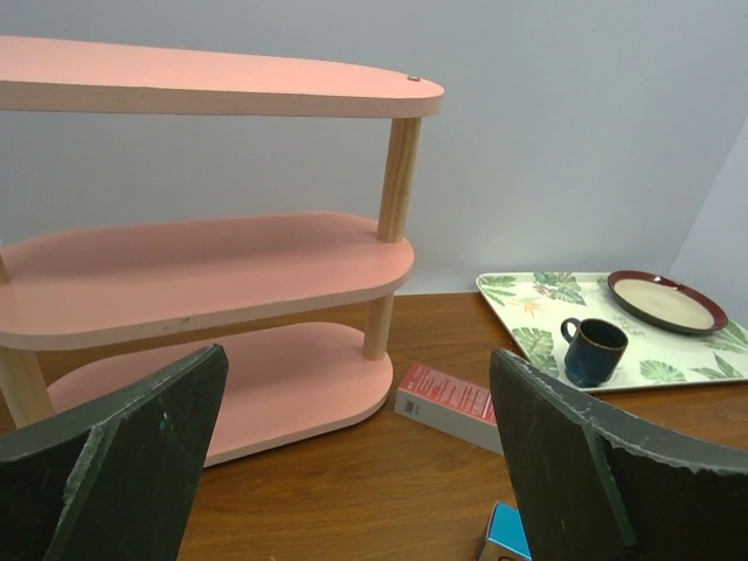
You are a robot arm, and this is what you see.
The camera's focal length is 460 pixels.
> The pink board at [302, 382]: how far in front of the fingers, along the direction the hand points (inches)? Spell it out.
seven inches
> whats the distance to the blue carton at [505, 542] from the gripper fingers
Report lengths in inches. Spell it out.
twelve inches
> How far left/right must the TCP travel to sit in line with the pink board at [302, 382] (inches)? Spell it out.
left: three inches
